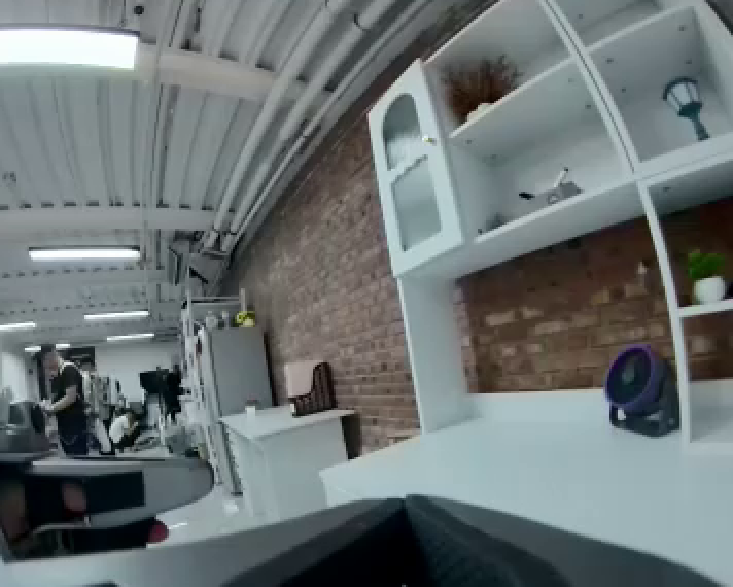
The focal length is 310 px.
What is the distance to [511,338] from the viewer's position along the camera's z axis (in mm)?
969

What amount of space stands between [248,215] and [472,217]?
2.527 meters

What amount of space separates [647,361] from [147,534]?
820 millimetres

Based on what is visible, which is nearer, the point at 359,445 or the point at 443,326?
the point at 443,326

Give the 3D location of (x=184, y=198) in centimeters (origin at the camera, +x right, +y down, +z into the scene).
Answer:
(-190.0, -101.9, 306.3)

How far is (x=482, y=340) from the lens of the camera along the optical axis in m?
1.061

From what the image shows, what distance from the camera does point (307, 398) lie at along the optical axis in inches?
71.87

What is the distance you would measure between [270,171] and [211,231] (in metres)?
1.220

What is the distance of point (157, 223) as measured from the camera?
3.077 metres

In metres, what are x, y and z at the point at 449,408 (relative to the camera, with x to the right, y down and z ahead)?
(0.276, 0.383, 0.961)

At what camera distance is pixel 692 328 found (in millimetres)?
529

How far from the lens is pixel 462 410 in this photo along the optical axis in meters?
0.987

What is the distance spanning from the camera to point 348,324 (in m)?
1.788

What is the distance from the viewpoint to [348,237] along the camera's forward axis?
1797 mm

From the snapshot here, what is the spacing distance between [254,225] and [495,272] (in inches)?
114.41

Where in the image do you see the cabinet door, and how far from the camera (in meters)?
[408, 165], 0.940 meters

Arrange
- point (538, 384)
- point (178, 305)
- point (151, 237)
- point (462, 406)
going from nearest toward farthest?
1. point (538, 384)
2. point (462, 406)
3. point (151, 237)
4. point (178, 305)

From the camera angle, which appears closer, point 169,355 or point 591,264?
point 591,264
